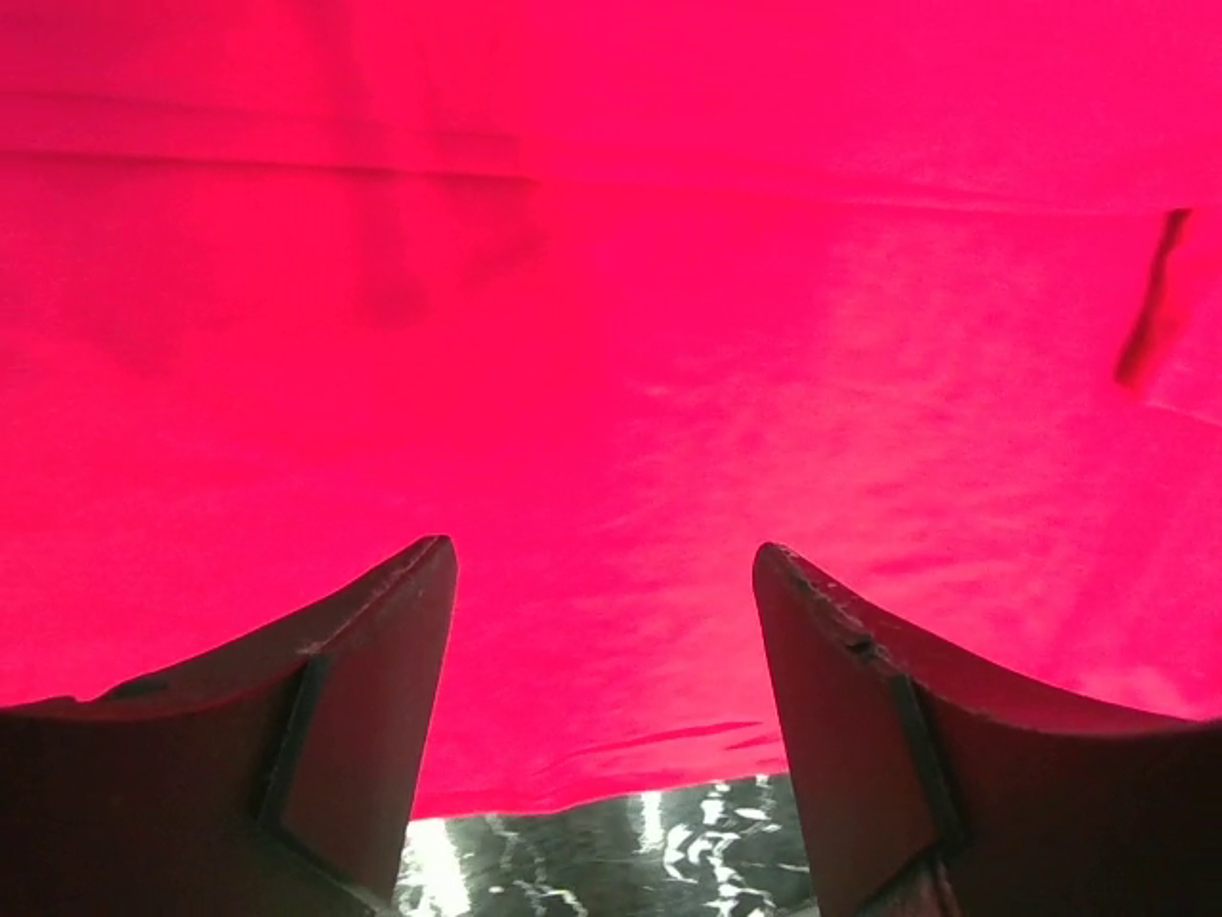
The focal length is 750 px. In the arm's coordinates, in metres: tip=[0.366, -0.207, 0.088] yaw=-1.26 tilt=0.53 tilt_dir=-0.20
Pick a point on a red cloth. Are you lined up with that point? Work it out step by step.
Red cloth: at (617, 295)
Going straight down, the gripper lands at: (535, 430)
Error right in the image ≈ 0.024 m
Error up in the image ≈ 0.039 m
Image right, in the arm's axes = (cos(yaw), sin(yaw)) = (cos(-1.26), sin(-1.26)) = (0.306, -0.952)
Image up, in the arm's axes = (-sin(yaw), cos(yaw)) = (0.952, 0.306)
Move = error right * image right + error up * image up = 0.024 * (0.306, -0.952) + 0.039 * (0.952, 0.306) = (0.044, -0.011) m
Goal = tip + move = (0.366, -0.207) + (0.044, -0.011) = (0.410, -0.218) m
Length of the move = sqrt(0.044^2 + (-0.011)^2) = 0.045 m
Lined up (within 0.02 m)? 0.045 >= 0.02, so no
